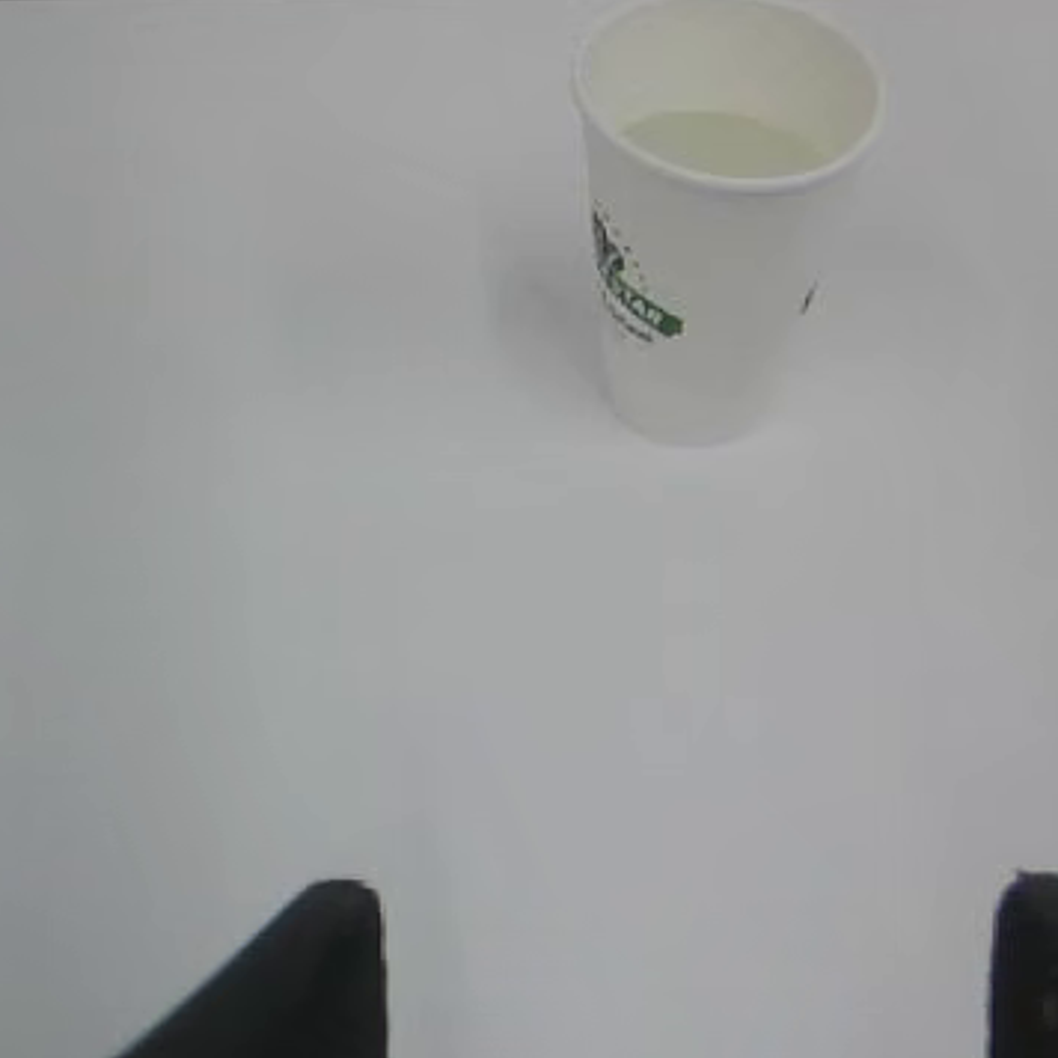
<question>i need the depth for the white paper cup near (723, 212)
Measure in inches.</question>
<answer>15.1 inches</answer>
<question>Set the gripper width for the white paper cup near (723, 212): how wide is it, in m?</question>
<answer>0.070 meters</answer>
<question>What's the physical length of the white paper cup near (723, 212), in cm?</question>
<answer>12.6 centimeters</answer>
